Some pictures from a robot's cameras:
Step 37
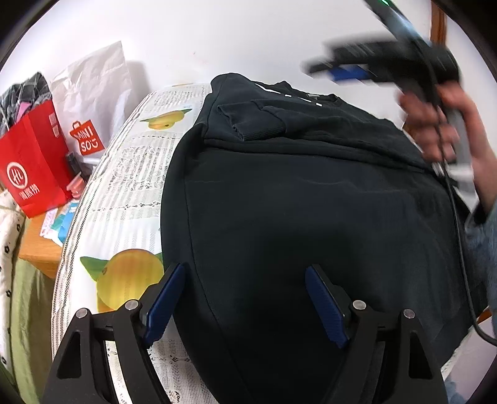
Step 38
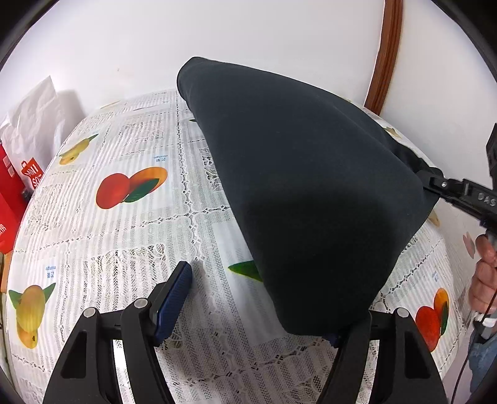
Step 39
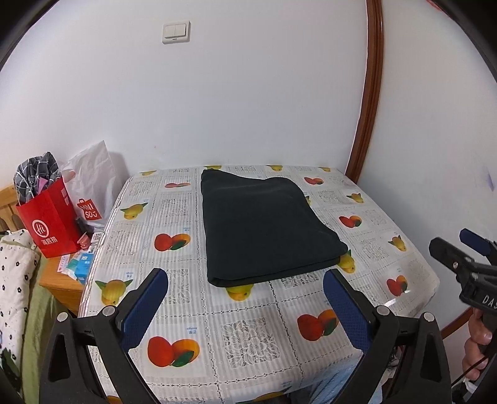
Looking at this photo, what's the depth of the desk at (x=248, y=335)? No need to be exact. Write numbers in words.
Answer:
twenty-five centimetres
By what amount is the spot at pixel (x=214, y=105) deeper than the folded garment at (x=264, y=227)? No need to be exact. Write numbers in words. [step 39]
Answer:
nineteen centimetres
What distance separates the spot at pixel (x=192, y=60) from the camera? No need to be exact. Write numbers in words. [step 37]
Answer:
thirty-five centimetres
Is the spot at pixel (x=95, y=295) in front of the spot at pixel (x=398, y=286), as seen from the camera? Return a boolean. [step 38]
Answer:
true
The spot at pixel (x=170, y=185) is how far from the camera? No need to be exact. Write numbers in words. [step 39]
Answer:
fifty-seven centimetres
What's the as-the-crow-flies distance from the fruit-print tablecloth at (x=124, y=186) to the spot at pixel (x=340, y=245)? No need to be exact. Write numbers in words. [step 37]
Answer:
twenty centimetres
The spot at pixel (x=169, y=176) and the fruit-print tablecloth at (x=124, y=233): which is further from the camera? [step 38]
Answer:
the spot at pixel (x=169, y=176)
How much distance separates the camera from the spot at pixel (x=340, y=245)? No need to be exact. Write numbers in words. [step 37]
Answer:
thirteen centimetres
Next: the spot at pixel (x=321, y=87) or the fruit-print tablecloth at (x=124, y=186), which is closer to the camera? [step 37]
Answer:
the fruit-print tablecloth at (x=124, y=186)
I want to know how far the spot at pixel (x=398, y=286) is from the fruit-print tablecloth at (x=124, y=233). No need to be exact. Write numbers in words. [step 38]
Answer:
twenty-three centimetres
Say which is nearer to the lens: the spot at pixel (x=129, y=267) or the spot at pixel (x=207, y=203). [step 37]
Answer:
the spot at pixel (x=129, y=267)
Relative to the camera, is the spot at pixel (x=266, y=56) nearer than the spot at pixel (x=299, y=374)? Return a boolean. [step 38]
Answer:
false
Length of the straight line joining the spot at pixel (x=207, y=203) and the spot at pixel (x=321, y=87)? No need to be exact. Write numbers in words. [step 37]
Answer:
fifty-six centimetres
